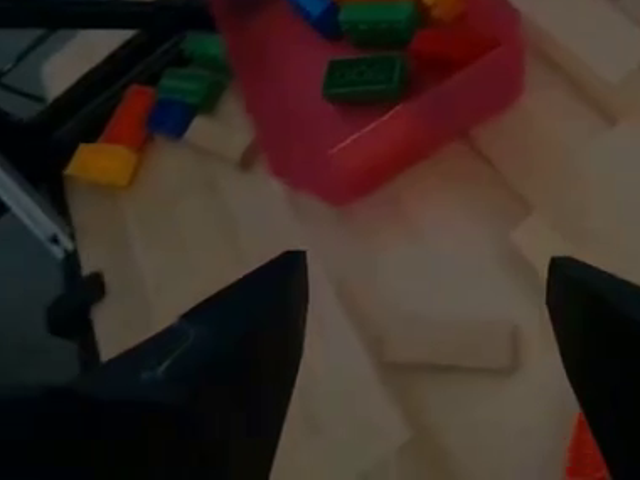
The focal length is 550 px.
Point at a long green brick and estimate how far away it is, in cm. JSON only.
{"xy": [379, 24], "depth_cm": 42.0}
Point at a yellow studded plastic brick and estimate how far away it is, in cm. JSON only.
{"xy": [101, 165], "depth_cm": 50.0}
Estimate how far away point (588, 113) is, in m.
0.358
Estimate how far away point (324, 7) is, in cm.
45.2
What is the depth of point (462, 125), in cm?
37.7
